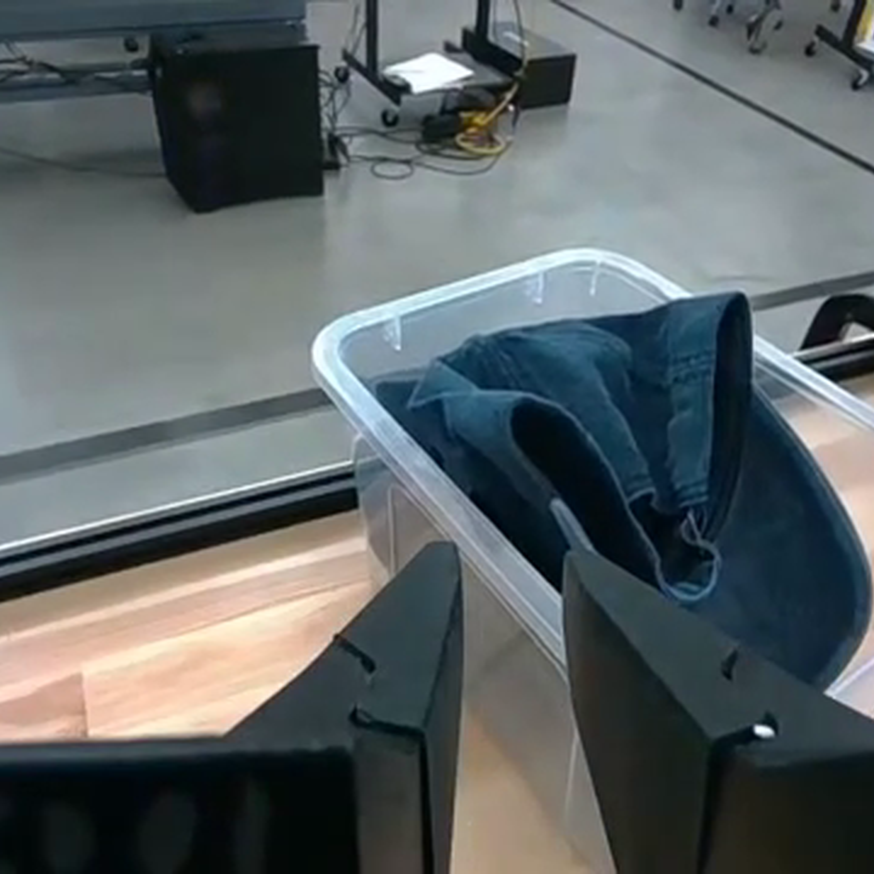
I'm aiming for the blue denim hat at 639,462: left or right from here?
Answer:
Right
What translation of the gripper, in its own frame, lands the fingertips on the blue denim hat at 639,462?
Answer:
Right: 7.1 centimeters, down: 7.0 centimeters, forward: 22.5 centimeters
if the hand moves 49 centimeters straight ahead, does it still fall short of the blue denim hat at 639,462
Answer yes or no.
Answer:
No
